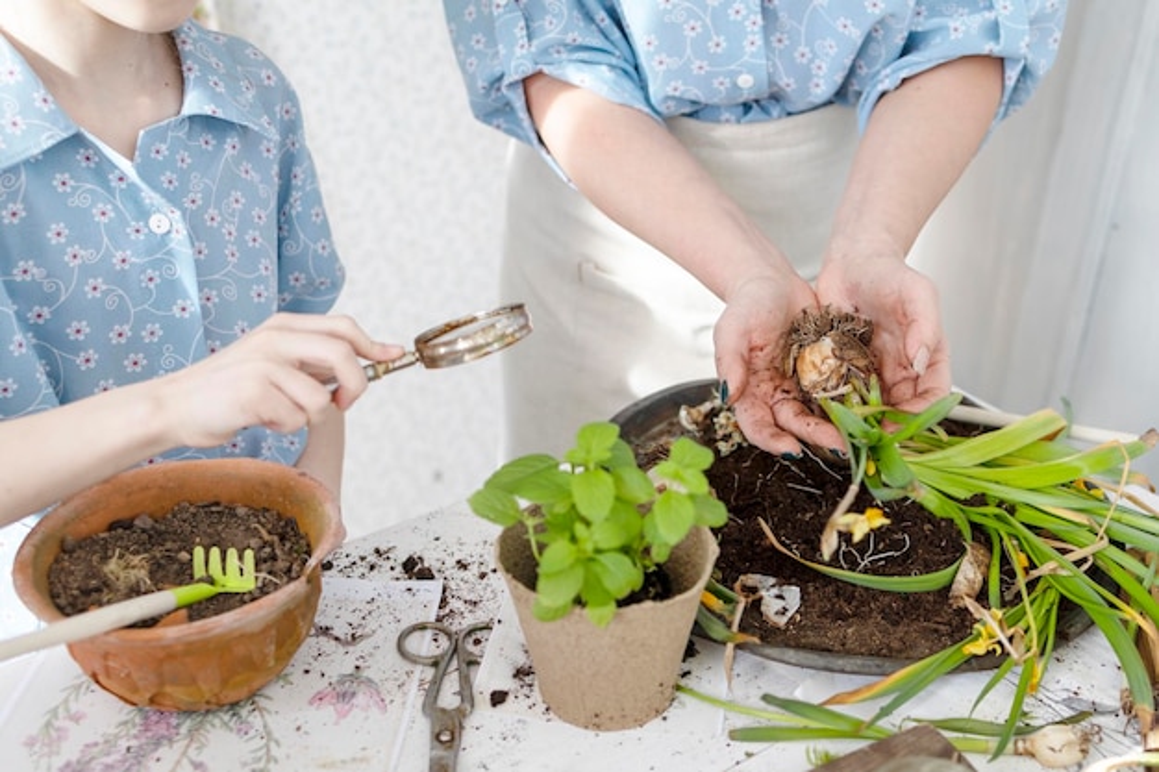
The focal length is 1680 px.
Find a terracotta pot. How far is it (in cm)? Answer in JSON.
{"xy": [206, 641], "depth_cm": 94.2}
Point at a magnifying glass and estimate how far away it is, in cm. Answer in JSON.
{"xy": [461, 341], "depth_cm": 106.3}
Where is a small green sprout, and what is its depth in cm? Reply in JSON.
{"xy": [600, 515], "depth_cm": 90.4}
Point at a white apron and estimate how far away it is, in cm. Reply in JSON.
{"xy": [634, 286], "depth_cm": 147.7}
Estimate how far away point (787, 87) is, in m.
1.362
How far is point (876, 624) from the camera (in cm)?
103.4
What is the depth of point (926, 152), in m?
1.313
